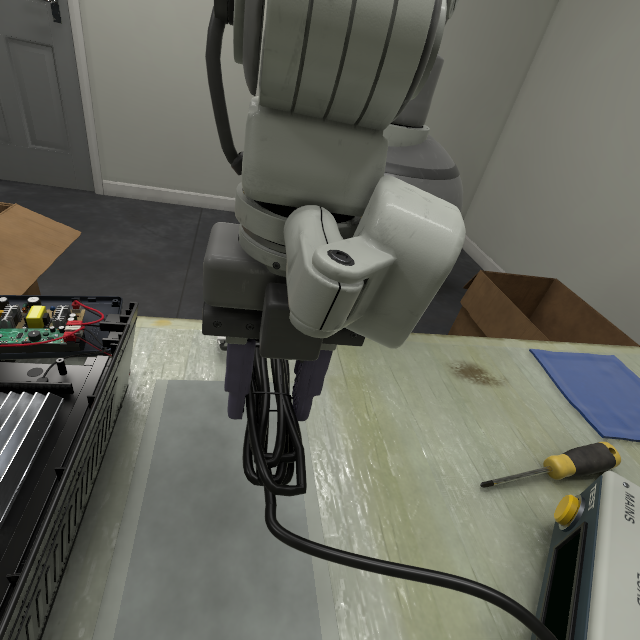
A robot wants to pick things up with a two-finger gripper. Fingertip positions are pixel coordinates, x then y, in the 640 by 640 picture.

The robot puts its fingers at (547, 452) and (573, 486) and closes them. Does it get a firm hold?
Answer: Yes

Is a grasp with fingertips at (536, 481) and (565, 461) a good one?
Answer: No

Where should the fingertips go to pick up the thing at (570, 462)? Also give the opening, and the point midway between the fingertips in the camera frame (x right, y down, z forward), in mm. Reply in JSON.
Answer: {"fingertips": [[533, 455], [561, 490]], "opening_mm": 47, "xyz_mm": [273, 183, 460]}

